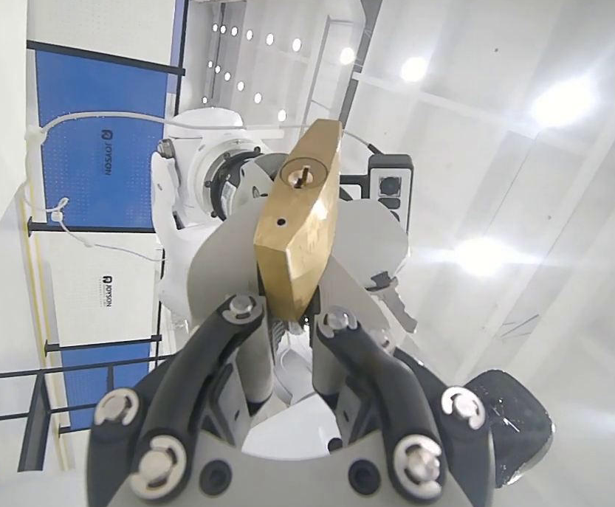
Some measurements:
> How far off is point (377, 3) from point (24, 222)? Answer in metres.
approx 9.57 m
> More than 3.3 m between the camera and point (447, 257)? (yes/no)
yes
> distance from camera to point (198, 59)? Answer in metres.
It's about 10.96 m away.
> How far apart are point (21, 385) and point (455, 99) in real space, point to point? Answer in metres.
My estimate is 8.60 m.
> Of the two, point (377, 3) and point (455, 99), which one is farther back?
It would be point (377, 3).
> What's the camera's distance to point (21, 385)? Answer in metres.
Its depth is about 2.97 m.
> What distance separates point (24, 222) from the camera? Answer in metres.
2.98 m from the camera.
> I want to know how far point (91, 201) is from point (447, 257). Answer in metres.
That's roughly 7.35 m.
